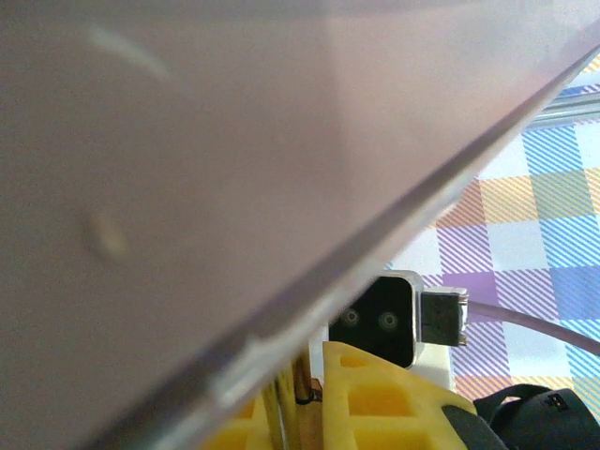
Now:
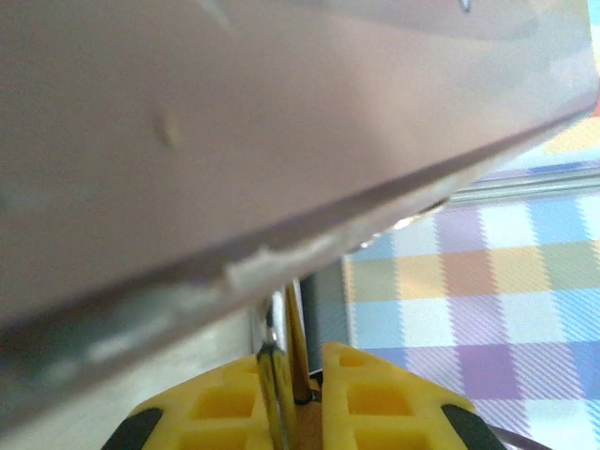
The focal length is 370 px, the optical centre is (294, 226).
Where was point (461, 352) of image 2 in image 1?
[447, 280]
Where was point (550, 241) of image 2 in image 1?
[541, 170]
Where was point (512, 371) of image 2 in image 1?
[495, 296]
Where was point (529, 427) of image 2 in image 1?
[506, 346]
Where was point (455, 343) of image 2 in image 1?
[441, 272]
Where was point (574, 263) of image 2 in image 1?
[563, 192]
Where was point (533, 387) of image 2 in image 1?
[514, 310]
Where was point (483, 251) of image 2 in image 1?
[473, 182]
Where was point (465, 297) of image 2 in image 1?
[453, 228]
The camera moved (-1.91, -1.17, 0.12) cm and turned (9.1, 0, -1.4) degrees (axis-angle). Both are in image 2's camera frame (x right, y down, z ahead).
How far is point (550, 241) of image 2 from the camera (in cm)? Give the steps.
Match in image 1: (541, 170)
Lens distortion: small
With the camera's turn undone = (541, 170) rotated by (-9.1, 0, 1.4) degrees = (539, 235)
Shift in x = 539 - 550 = -11 px
Pixels from centre = 539 - 294 = 245 px
Depth = (focal length * move right - pixels from centre * move ahead) / shift = (370 * (-1.91) - 245 * 0.12) / (-11) = (-706.7 - 29.4) / (-11) = -736.1 / (-11) = 66.9 cm
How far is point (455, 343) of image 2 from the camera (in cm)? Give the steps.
Match in image 1: (441, 272)
Lens distortion: small
With the camera's turn undone = (441, 272) rotated by (-9.1, 0, 1.4) degrees = (444, 337)
Shift in x = 444 - 455 = -11 px
Pixels from centre = 444 - 294 = 150 px
Depth = (focal length * move right - pixels from centre * move ahead) / shift = (370 * (-1.91) - 150 * 0.12) / (-11) = (-706.7 - 18) / (-11) = -724.7 / (-11) = 65.9 cm
